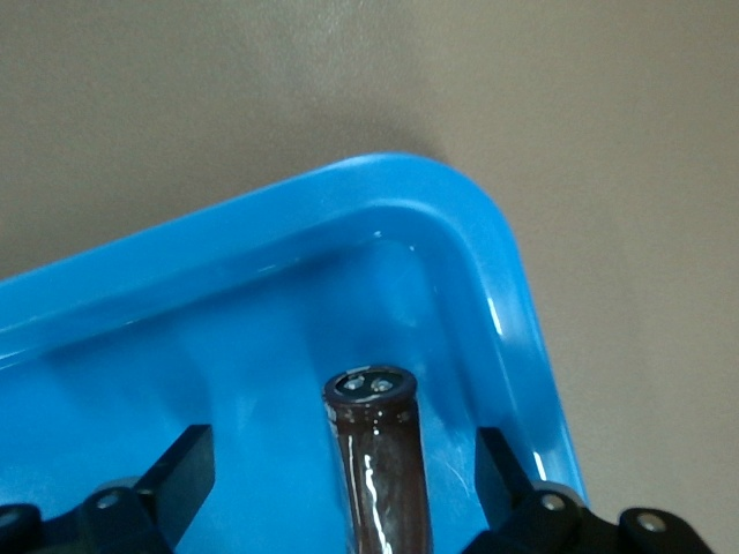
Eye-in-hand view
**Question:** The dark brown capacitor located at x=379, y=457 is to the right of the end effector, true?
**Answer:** Yes.

